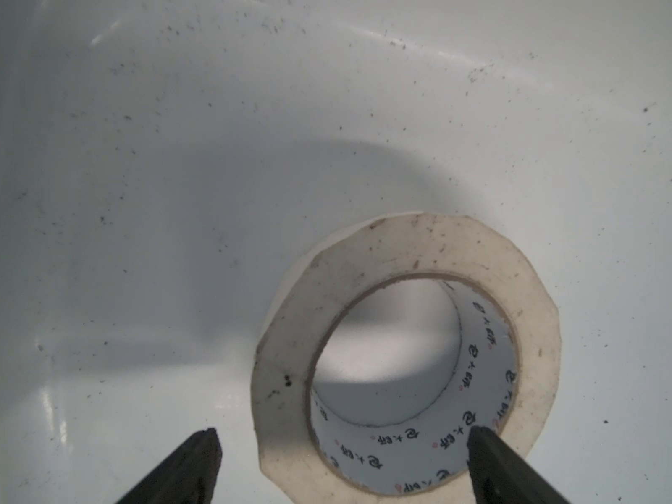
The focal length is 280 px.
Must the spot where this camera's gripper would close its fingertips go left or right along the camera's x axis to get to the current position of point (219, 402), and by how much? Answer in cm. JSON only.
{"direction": "left", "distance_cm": 5.5}

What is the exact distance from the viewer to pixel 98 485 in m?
0.123

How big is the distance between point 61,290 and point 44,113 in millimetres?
59

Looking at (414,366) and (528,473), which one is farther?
(414,366)

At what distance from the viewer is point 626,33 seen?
11.5cm

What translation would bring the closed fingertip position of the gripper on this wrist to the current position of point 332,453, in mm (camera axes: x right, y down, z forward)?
(-5, 12, 4)

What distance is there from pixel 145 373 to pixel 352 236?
10.5 centimetres

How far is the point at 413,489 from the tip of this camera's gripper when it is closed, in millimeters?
41

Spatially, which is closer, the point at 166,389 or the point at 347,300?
the point at 347,300

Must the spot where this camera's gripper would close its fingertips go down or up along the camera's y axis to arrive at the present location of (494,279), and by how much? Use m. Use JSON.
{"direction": "up", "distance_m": 0.046}

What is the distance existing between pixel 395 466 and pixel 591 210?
14.5cm

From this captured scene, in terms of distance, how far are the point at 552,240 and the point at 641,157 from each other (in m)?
0.058

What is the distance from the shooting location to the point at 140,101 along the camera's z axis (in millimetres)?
106

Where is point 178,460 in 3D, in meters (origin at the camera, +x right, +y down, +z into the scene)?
(-0.043, 0.053, 0.077)

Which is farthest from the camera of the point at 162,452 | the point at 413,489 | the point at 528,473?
the point at 162,452

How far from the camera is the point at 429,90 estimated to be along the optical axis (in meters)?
0.117

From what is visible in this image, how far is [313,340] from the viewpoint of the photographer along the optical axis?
84 mm

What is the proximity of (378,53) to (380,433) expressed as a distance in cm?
15.3

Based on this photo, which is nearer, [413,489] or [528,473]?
[528,473]

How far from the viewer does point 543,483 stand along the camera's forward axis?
2.36 inches

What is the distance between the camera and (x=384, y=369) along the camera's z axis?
5.19 inches

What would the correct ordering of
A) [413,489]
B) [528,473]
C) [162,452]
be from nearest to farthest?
[528,473] → [413,489] → [162,452]

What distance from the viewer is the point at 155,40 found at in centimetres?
10.4

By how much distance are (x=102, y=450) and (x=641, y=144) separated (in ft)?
0.913

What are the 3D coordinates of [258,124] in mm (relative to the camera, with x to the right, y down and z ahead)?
(-29, -45, 111)

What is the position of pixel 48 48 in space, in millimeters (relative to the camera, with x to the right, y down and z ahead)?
(-93, -62, 98)

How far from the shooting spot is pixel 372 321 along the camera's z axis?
0.419ft
